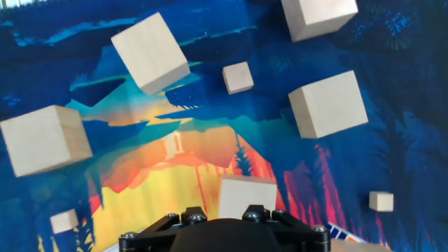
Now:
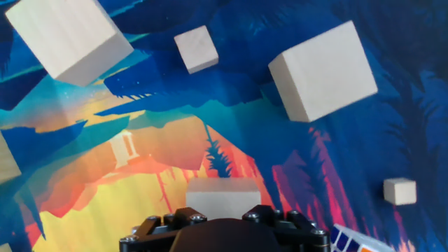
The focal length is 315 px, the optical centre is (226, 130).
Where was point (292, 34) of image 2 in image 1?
[308, 73]
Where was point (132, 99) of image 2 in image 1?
[184, 109]
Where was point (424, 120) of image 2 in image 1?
[403, 148]
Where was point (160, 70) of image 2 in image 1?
[207, 89]
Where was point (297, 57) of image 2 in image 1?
[312, 91]
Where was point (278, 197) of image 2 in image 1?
[286, 196]
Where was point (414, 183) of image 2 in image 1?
[392, 195]
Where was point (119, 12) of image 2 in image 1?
[182, 44]
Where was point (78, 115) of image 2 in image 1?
[142, 116]
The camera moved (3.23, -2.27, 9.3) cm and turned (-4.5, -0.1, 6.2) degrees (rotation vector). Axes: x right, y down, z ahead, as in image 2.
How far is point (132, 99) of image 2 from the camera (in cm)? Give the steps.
Match in image 1: (184, 109)
Lens distortion: small
Without the rotation = (184, 109) rotated by (4.5, 0.1, -6.2) degrees = (181, 89)
Disparity in x = 181 - 132 = 49 px
Pixels from centre = 181 - 226 = -45 px
Depth = (focal length × move right - pixels from centre × move ahead) / disparity = (315 × 3.23 - (-45) × 9.3) / 49 = (1017.45 - (-418.5)) / 49 = 1435.95 / 49 = 29.3 cm
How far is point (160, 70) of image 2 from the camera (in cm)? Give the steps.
Match in image 1: (207, 89)
Lens distortion: small
Without the rotation = (207, 89) rotated by (4.5, 0.1, -6.2) degrees = (202, 66)
Disparity in x = 202 - 160 = 42 px
Pixels from centre = 202 - 226 = -24 px
Depth = (focal length × move right - pixels from centre × move ahead) / disparity = (315 × 3.23 - (-24) × 9.3) / 42 = (1017.45 - (-223.2)) / 42 = 1240.65 / 42 = 29.5 cm
